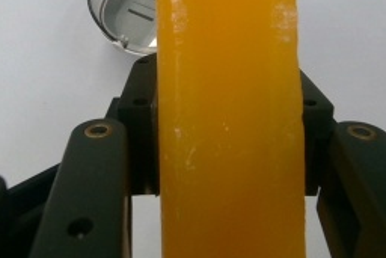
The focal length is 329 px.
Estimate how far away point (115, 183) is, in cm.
6.1
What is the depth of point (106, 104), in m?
0.257
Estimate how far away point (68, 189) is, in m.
0.059
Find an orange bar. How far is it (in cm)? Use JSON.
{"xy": [229, 82], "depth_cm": 7.5}
